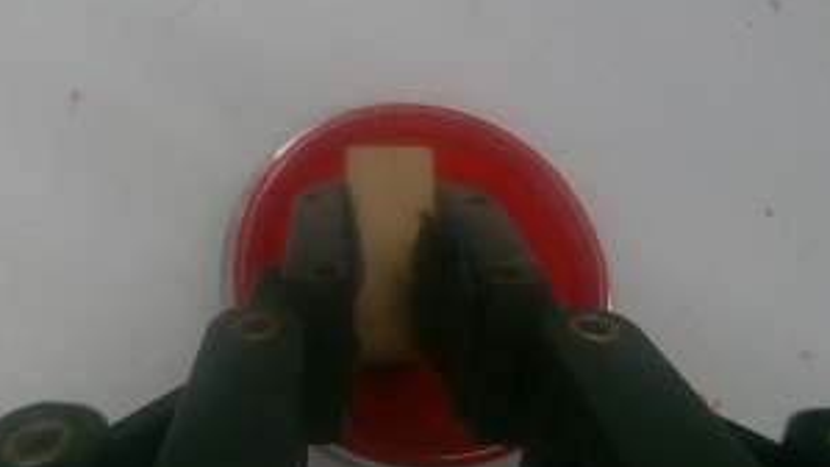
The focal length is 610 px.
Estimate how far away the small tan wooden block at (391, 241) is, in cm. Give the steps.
Physical size ≈ 3.4 cm
Edge pixels: (391, 148), (391, 362)
Apparent size = 362 - 148 = 214 px
Distance from the camera = focal length × physical size / apparent size = 610 × 3.4 / 214 = 9.7 cm
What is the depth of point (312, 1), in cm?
16.2
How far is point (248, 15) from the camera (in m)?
0.159
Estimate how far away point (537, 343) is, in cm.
7.3
